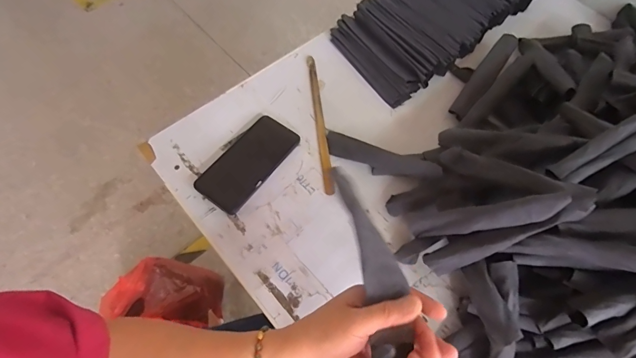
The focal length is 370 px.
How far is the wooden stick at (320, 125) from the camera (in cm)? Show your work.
Edges: (310, 55), (330, 195)
Physical span across the line of sight ~ 23.3 cm
Span in the image = sqrt((330 - 310)**2 + (195 - 55)**2) = 141 px
Distance from the camera = focal length * physical span / span in the image = 370 * 23.3 / 141 = 61.1 cm
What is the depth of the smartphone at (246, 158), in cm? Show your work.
Edges: (282, 124), (212, 203)
Physical span across the line of sight ~ 16.0 cm
Span in the image = sqrt((282 - 212)**2 + (203 - 124)**2) = 106 px
Distance from the camera = focal length * physical span / span in the image = 370 * 16.0 / 106 = 55.8 cm
